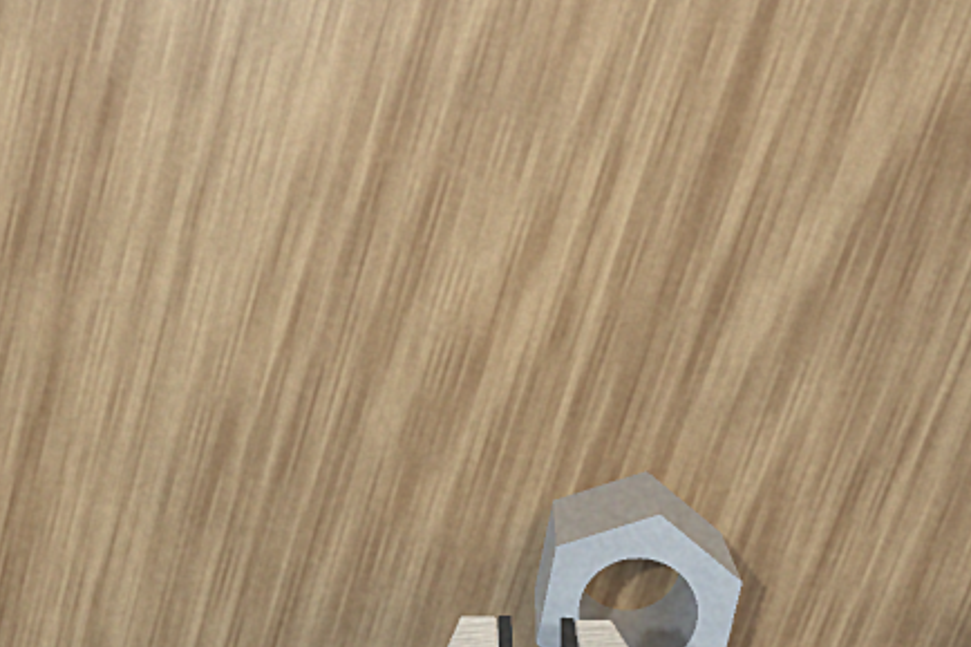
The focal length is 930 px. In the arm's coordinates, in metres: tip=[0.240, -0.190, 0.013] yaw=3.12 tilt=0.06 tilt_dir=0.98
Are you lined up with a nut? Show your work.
Nut: pixel (649, 529)
Going straight down, the gripper lands at: (531, 505)
Offset right in the picture ≈ 0.024 m
Offset up in the picture ≈ 0.007 m (measured in the arm's xy plane; from this camera angle, the point appears below the landing spot)
Picture right, in the arm's axes = (cos(yaw), sin(yaw)) = (cos(3.12), sin(3.12)) = (-1.000, 0.022)
Picture up, in the arm's axes = (-sin(yaw), cos(yaw)) = (-0.022, -1.000)
Move = offset right × picture right + offset up × picture up = 0.024 × (-1.000, 0.022) + 0.007 × (-0.022, -1.000) = (-0.024, -0.006) m
New position = tip + move = (0.240, -0.190) + (-0.024, -0.006) = (0.216, -0.196) m
Distance to move = √((-0.024)² + (-0.006)²) = 0.025 m
Lined up (within 0.02 m)? 0.025 ≥ 0.02, so no
